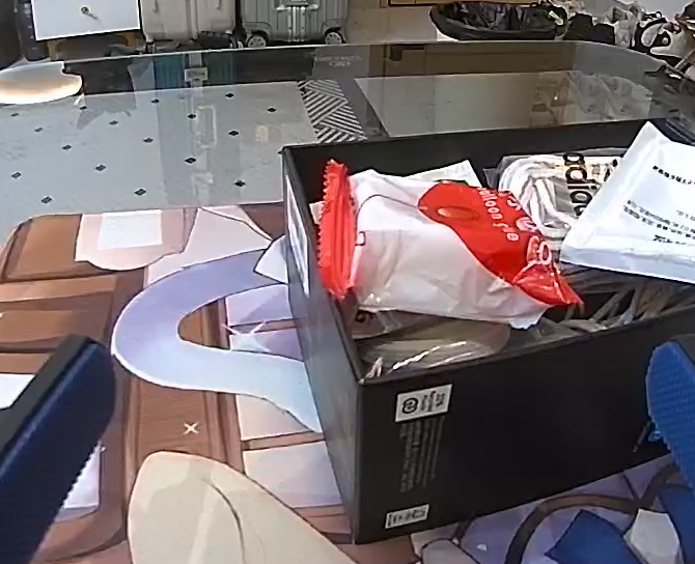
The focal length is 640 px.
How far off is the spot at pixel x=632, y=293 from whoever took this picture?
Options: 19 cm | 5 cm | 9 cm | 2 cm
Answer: 19 cm
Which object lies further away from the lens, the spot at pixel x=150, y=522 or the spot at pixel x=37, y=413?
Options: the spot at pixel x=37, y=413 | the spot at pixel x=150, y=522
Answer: the spot at pixel x=150, y=522
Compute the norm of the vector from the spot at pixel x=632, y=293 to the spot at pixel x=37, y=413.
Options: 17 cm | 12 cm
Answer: 17 cm
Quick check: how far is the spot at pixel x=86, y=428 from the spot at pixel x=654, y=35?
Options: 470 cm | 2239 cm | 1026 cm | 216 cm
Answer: 216 cm
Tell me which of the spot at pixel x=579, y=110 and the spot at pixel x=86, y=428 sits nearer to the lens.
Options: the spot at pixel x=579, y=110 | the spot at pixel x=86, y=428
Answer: the spot at pixel x=86, y=428
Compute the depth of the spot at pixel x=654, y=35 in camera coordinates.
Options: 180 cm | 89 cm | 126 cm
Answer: 180 cm
